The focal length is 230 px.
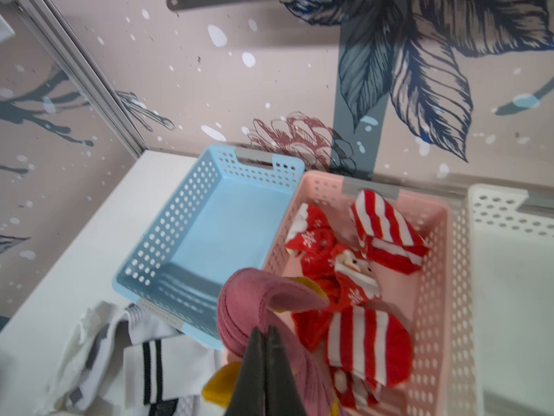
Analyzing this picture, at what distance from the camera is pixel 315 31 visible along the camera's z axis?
344 mm

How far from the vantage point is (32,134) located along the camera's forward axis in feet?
1.452

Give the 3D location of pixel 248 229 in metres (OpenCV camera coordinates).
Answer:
(-0.056, 0.038, 0.444)

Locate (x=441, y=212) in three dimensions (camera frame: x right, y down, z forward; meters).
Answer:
(0.225, 0.005, 0.335)

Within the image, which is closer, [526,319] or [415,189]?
[526,319]

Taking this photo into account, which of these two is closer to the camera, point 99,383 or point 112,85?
point 99,383

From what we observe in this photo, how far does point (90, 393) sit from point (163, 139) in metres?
0.528

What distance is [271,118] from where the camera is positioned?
0.477 m

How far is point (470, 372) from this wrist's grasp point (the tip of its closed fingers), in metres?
0.256

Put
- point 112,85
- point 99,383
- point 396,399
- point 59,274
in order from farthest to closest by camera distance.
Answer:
point 112,85 → point 59,274 → point 99,383 → point 396,399

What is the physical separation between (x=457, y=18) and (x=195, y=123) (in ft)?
1.592

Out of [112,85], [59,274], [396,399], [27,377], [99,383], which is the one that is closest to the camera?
[396,399]

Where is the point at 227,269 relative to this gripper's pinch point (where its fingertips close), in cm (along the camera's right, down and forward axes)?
(-8.2, 5.0, 31.0)

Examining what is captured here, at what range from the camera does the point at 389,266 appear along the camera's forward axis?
1.218ft

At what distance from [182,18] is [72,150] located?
389mm

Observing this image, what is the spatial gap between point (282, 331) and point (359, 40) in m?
0.377

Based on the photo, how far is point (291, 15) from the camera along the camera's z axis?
336mm

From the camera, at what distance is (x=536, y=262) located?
1.154ft

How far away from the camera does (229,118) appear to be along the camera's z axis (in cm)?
50.8

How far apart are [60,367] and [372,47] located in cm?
62.7

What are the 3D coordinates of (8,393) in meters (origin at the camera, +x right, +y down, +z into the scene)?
(-0.423, 0.272, 0.343)

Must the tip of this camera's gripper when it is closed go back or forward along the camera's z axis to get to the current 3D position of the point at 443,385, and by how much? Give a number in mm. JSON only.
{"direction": "forward", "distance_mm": 135}

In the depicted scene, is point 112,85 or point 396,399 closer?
point 396,399

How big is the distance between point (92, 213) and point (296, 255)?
1.820 feet

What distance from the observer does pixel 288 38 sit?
1.183 feet

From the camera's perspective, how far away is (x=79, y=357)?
1.108 feet

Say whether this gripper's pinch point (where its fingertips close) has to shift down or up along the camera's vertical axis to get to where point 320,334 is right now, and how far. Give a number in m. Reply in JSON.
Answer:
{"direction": "down", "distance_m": 0.107}
